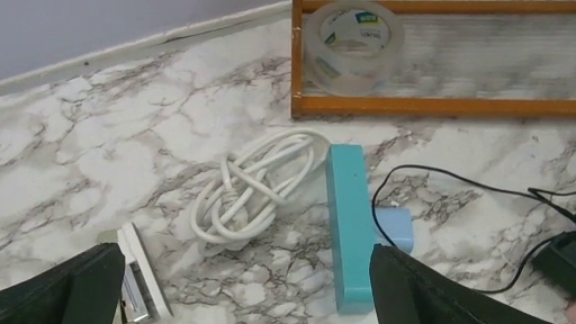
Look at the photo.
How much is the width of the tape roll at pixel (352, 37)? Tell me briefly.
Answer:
Close to 10.6 cm.
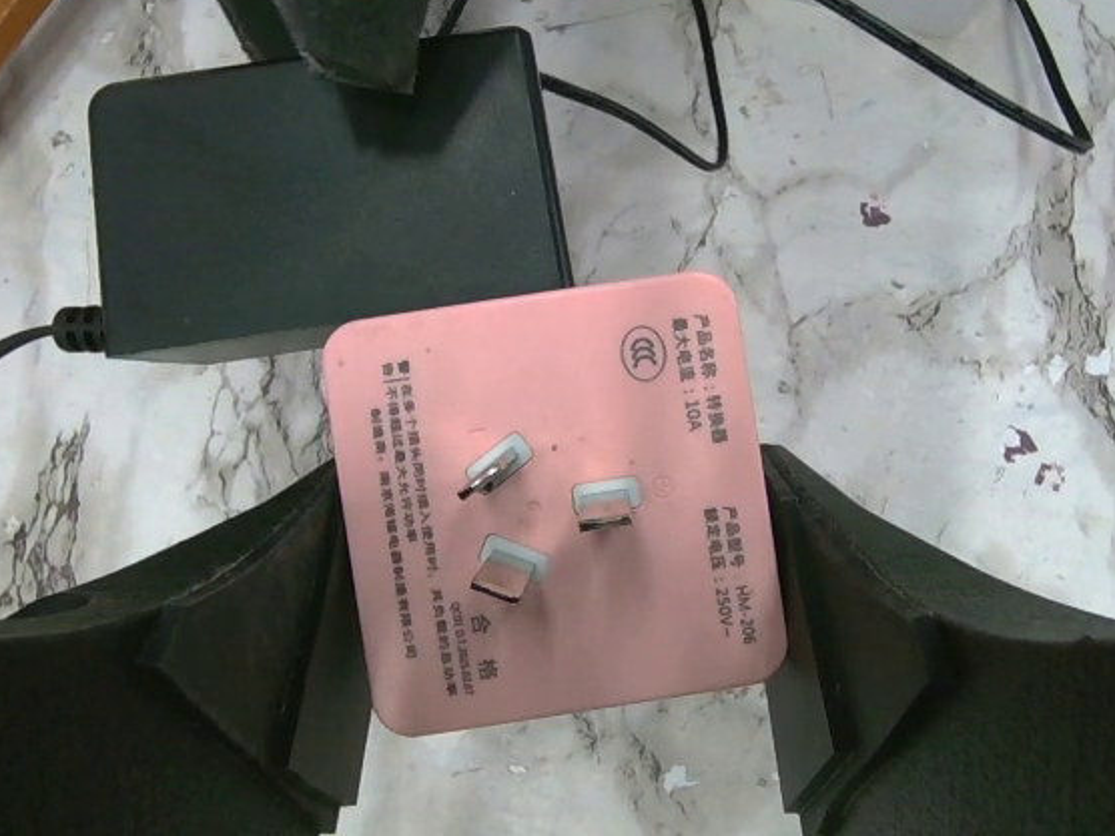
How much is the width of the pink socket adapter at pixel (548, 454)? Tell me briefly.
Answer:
Close to 5.8 cm.
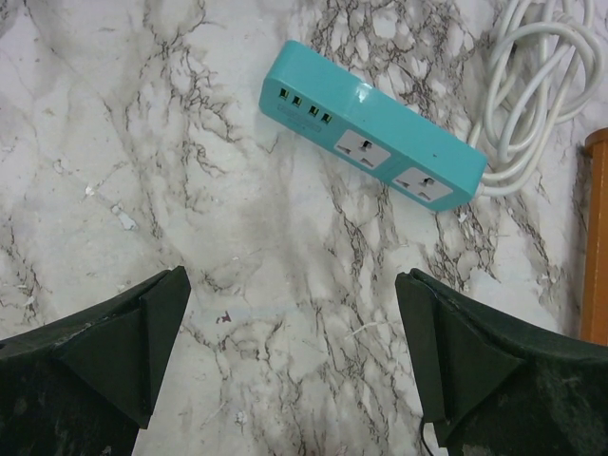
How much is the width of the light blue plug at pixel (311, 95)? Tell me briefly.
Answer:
Close to 5.4 cm.
